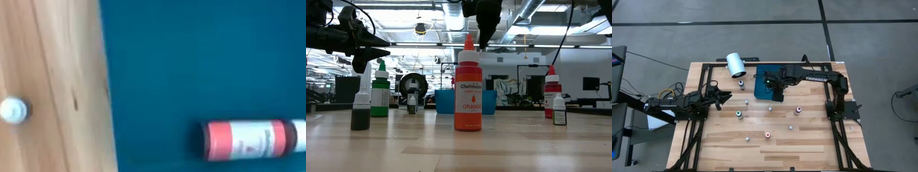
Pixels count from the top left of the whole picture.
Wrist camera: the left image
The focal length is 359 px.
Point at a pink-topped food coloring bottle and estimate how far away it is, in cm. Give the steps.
Location: (256, 137)
Endpoints: (265, 120), (267, 158)
Span in pixels = sqrt((267 - 265)**2 + (158 - 120)**2) = 38 px
Physical span ~ 3.2 cm
Distance from the camera = focal length * physical span / span in pixels = 359 * 3.2 / 38 = 30.2 cm
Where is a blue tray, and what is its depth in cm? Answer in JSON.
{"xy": [251, 16], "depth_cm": 31.5}
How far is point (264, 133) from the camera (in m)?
0.290
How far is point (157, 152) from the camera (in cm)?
30.8
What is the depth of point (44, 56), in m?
0.283
